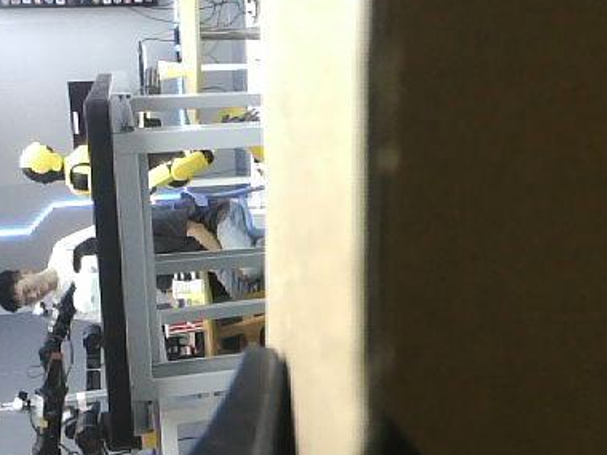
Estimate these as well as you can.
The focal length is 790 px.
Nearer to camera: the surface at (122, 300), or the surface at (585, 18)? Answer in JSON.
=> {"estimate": "surface at (585, 18)"}
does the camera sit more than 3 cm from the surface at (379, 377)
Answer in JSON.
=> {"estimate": true}
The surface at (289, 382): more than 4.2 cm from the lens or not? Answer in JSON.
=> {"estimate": true}
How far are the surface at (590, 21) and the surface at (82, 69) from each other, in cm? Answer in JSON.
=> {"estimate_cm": 522}
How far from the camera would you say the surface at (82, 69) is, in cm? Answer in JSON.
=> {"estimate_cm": 498}
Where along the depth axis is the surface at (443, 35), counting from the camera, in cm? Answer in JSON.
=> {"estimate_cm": 7}
